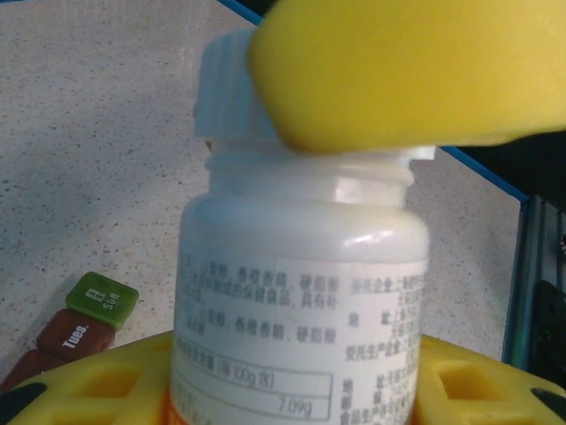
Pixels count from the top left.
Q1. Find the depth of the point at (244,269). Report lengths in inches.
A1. 2.0

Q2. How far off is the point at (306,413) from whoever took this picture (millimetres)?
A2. 50

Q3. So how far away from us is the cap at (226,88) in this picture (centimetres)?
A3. 5.4

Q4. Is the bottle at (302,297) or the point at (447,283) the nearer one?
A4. bottle at (302,297)

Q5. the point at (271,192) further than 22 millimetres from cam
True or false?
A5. True.

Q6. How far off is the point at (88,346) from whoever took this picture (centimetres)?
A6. 22.8

